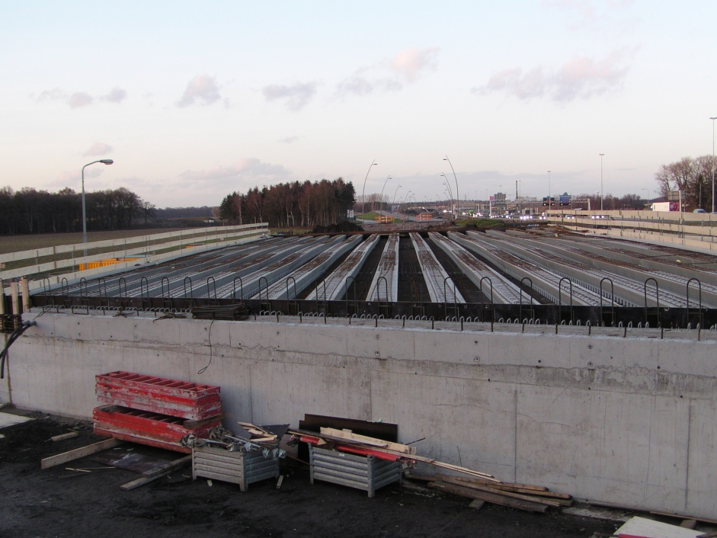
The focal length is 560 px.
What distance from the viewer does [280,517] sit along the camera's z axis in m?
9.33

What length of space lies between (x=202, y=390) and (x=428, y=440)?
4984 millimetres

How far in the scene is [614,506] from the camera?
933 centimetres

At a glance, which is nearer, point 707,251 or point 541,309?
point 541,309

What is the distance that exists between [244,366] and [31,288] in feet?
36.4

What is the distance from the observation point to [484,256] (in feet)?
85.8

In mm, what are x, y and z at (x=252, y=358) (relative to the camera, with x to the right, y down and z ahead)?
(-2415, 2043, 12618)

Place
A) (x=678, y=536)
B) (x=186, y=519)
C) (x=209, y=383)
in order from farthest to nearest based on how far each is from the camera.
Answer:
(x=209, y=383) > (x=186, y=519) > (x=678, y=536)

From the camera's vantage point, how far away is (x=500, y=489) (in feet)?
32.2

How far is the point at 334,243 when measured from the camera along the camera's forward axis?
39.1 meters

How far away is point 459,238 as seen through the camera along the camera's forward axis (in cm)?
3955

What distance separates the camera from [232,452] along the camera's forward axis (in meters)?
10.5

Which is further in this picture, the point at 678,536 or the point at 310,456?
the point at 310,456

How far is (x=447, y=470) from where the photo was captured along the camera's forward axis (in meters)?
10.5

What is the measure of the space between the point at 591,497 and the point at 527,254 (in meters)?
16.1

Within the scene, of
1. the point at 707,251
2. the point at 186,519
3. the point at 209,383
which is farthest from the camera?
the point at 707,251

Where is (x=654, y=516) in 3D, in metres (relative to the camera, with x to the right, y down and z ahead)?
(4.79, 4.00, 9.02)

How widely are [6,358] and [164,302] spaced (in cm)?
564

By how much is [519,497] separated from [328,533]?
11.0ft

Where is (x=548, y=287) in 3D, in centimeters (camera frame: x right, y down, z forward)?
(519, 51, 1531)

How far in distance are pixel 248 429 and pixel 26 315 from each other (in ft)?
28.6

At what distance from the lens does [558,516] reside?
29.8 feet
